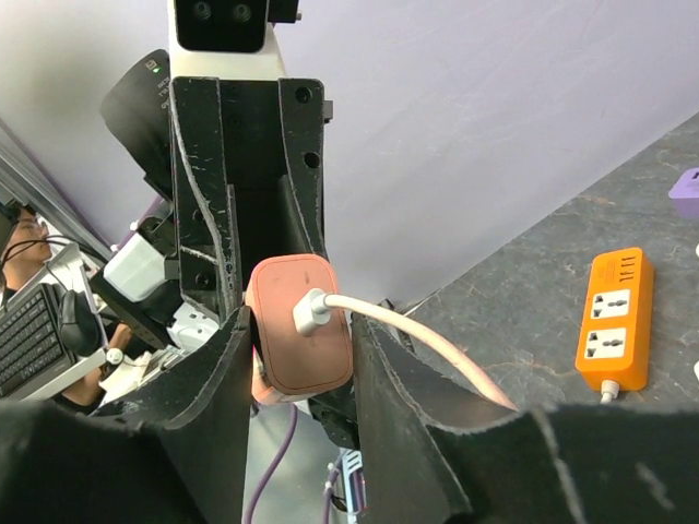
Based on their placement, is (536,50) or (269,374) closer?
(269,374)

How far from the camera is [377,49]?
0.662 meters

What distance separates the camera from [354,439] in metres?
0.472

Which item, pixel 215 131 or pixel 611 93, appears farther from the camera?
pixel 611 93

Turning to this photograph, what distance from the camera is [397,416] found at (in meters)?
0.074

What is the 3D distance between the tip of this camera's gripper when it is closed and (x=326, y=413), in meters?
0.353

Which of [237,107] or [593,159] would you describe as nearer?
[237,107]

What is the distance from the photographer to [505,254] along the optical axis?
0.713 meters

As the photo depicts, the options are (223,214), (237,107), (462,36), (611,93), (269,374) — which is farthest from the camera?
(611,93)

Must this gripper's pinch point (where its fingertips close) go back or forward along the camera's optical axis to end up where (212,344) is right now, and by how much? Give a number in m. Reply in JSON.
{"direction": "back", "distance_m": 0.041}

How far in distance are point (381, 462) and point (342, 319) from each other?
0.058m

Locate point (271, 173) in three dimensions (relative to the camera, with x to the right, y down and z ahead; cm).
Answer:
(-3.7, -4.2, 22.2)

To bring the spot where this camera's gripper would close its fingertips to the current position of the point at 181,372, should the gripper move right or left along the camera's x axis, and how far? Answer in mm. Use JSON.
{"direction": "left", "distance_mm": 19}

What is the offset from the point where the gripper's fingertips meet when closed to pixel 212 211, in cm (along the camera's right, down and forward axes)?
(-3.9, -3.7, 2.9)

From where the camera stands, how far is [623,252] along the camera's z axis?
20.76 inches

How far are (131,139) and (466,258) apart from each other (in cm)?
62.6

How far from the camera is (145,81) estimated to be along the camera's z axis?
0.270 metres

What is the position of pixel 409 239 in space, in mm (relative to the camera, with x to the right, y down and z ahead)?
(96, -37, 789)

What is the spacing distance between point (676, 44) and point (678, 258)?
1.225ft

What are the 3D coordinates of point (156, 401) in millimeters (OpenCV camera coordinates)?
(-32, 23, 75)

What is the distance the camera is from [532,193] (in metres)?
0.776

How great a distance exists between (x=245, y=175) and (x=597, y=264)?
1.494 feet

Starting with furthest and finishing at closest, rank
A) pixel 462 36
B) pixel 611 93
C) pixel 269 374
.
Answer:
1. pixel 611 93
2. pixel 462 36
3. pixel 269 374

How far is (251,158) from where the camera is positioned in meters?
0.218

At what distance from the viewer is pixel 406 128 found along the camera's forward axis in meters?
0.712

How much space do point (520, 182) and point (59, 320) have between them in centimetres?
74.2

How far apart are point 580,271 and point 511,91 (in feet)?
0.941
